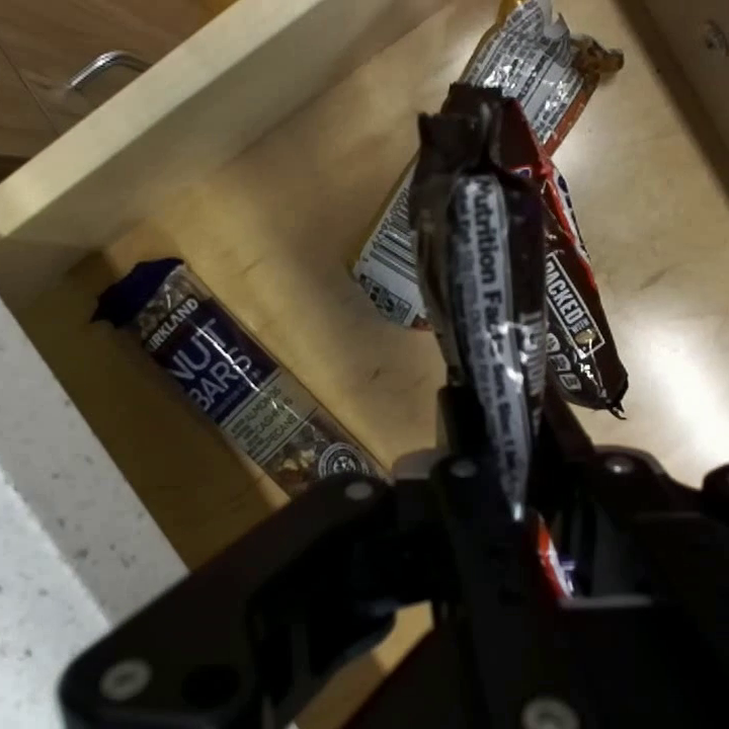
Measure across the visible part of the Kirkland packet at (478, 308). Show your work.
Real size ≈ 2.3 cm
Edge pixels: (428, 314), (544, 302)
Size in pixels = √((544 - 428)² + (314 - 302)²) = 117 px
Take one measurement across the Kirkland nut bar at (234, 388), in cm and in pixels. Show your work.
Real size ≈ 3.4 cm
Edge pixels: (210, 416), (267, 353)
Size in pixels = √((267 - 210)² + (416 - 353)²) = 85 px
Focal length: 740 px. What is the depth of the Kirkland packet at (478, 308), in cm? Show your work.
Distance from the camera = focal length × real size / size in pixels = 740 × 2.3 / 117 = 14.5 cm
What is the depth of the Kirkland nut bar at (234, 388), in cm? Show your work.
Distance from the camera = focal length × real size / size in pixels = 740 × 3.4 / 85 = 29.6 cm
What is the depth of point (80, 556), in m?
0.165
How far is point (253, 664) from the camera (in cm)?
8.4
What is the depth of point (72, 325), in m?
0.309
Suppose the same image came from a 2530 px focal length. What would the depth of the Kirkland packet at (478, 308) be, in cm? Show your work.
Distance from the camera = focal length × real size / size in pixels = 2530 × 2.3 / 117 = 49.7 cm
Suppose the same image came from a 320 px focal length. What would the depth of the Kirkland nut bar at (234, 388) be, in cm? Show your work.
Distance from the camera = focal length × real size / size in pixels = 320 × 3.4 / 85 = 12.8 cm
